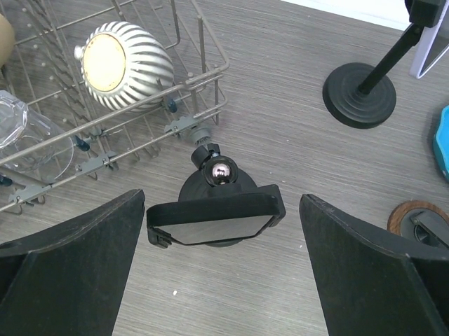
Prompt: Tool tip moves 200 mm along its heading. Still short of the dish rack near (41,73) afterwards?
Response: Yes.

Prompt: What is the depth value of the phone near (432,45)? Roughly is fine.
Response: Around 265 mm.

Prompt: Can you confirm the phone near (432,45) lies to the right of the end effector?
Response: Yes.

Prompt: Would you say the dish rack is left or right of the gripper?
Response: Left.

